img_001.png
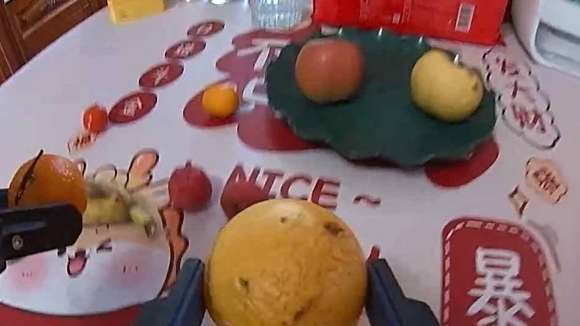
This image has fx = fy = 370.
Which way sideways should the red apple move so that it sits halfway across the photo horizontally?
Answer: right
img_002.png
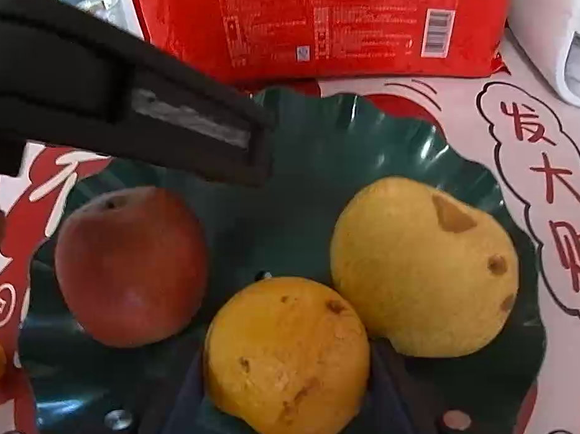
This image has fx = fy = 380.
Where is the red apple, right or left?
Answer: left
